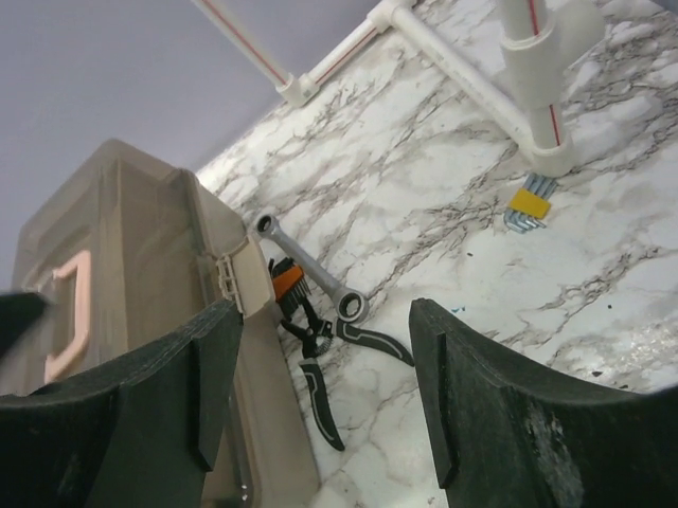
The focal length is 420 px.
viewer distance to pixel column 392, row 42 = 59 cm
distance the upright pipe at column 535, row 74 to the wrench at column 313, row 270 = 32 cm
camera range to the wrench at column 313, row 270 = 51 cm
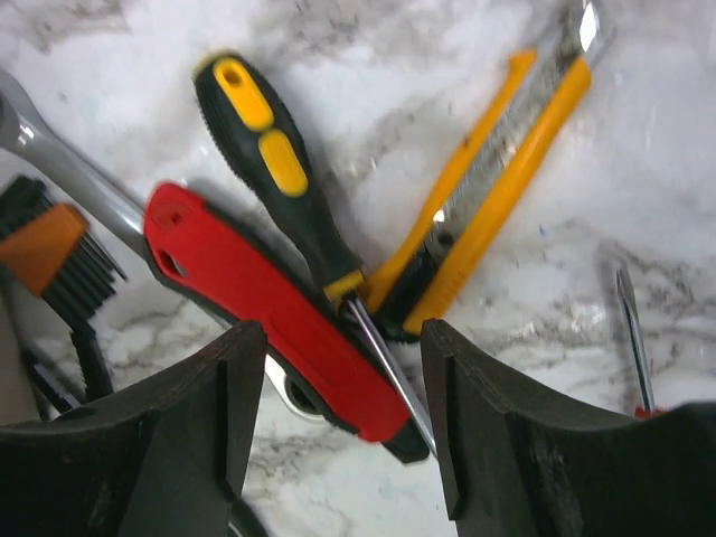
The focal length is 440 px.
viewer distance to the yellow utility knife at column 503, row 185 = 16 cm
distance pixel column 218, row 295 to the yellow utility knife at column 503, row 185 = 12 cm
camera range to pixel column 218, row 295 = 18 cm
